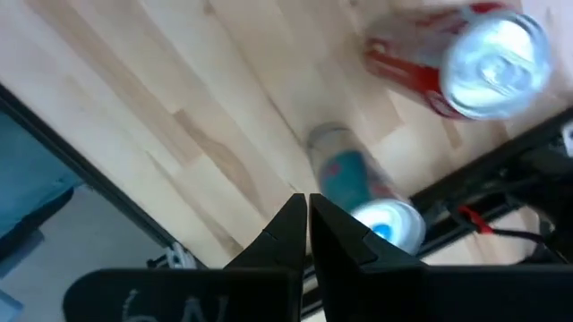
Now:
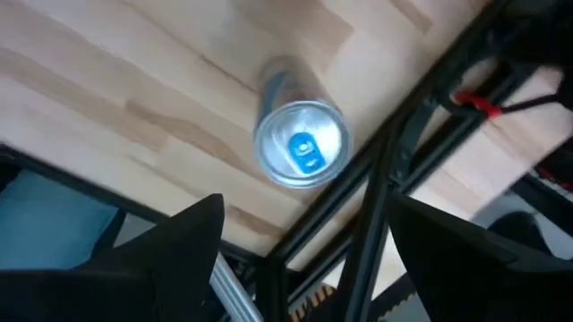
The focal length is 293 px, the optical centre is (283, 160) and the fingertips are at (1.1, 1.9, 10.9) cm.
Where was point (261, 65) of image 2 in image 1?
[317, 124]
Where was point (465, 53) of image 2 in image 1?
[480, 177]
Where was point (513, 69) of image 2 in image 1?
[508, 201]
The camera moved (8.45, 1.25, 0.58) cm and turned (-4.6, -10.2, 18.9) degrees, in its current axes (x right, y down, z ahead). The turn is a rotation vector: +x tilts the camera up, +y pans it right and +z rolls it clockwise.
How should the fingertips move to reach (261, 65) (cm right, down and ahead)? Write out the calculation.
Same point in image 1: (317, 124)
Lens distortion: small
Without the rotation = (317, 124) rotated by (4.6, 10.2, -18.9) degrees = (353, 80)
Shift in x = 353 - 261 = 92 px
Pixels from centre = 353 - 283 = 70 px
Depth = (focal length * move right - pixels from centre * move ahead) / shift = (293 * 8.45 - 70 * 0.58) / 92 = (2475.85 - 40.6) / 92 = 2435.25 / 92 = 26.5 cm
Right of the camera = (x - centre x) * depth / focal length = (261 - 283) * 26.5 / 293 = -2.0 cm
Down from the camera = (y - centre y) * depth / focal length = (65 - 160) * 26.5 / 293 = -8.6 cm
Offset = (right, down, depth) - fingertips = (-2.0, -8.6, 26.5) - (1.1, 1.9, 10.9) = (-3.1, -10.5, 15.6) cm
If I closed now, would that point be between the fingertips? no
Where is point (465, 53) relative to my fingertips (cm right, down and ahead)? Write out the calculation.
Same point in image 1: (480, 177)
Lens distortion: small
Without the rotation = (480, 177) rotated by (4.6, 10.2, -18.9) degrees = (558, 70)
Shift in x = 558 - 465 = 93 px
Pixels from centre = 558 - 283 = 275 px
Depth = (focal length * move right - pixels from centre * move ahead) / shift = (293 * 8.45 - 275 * 0.58) / 93 = (2475.85 - 159.5) / 93 = 2316.35 / 93 = 24.9 cm
Right of the camera ~ 15.7 cm
Down from the camera ~ -9.2 cm
Offset = (right, down, depth) - fingertips = (15.7, -9.2, 24.9) - (1.1, 1.9, 10.9) = (14.6, -11.1, 14.0) cm
If I closed now, would that point be between the fingertips? no
